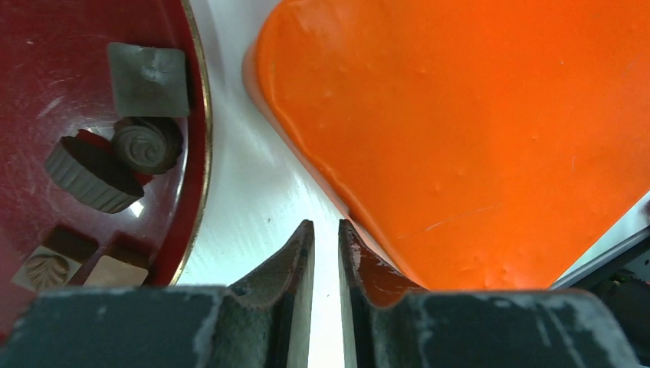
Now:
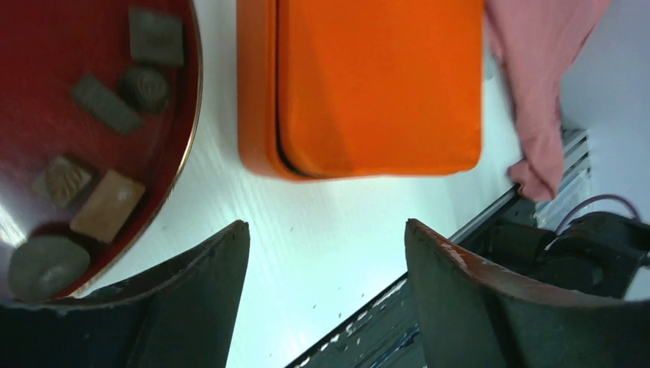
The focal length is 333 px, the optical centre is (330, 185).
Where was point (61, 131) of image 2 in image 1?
[49, 204]
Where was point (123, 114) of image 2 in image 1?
[109, 196]
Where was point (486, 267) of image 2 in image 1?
on the gripper
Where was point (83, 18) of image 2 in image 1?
[62, 60]
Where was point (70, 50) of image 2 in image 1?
[50, 104]
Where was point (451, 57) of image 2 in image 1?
[600, 91]
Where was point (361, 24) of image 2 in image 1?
[452, 58]
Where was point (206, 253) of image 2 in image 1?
on the gripper
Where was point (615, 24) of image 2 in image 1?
out of view
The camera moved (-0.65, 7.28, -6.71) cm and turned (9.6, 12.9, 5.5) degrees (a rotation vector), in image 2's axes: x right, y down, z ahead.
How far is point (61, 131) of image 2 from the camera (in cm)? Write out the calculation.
Match in image 1: (49, 204)
Lens distortion: small
Corrected for the turn = (49, 204) rotated by (-9.6, -12.9, -5.5) degrees = (-121, 315)
Shift in y = 315 - 131 = 184 px
Pixels from centre = 315 - 185 = 130 px
Depth = (focal length × move down - pixels from centre × move ahead) / shift = (333 × 7.28 - 130 × (-6.71)) / 184 = (2424.24 - (-872.3)) / 184 = 3296.54 / 184 = 17.9 cm
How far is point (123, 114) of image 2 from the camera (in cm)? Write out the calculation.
Match in image 1: (109, 196)
Lens distortion: small
Corrected for the turn = (109, 196) rotated by (-9.6, -12.9, -5.5) degrees = (-24, 292)
Shift in y = 292 - 114 = 178 px
Pixels from centre = 292 - 185 = 107 px
Depth = (focal length × move down - pixels from centre × move ahead) / shift = (333 × 7.28 - 107 × (-6.71)) / 178 = (2424.24 - (-717.97)) / 178 = 3142.21 / 178 = 17.7 cm
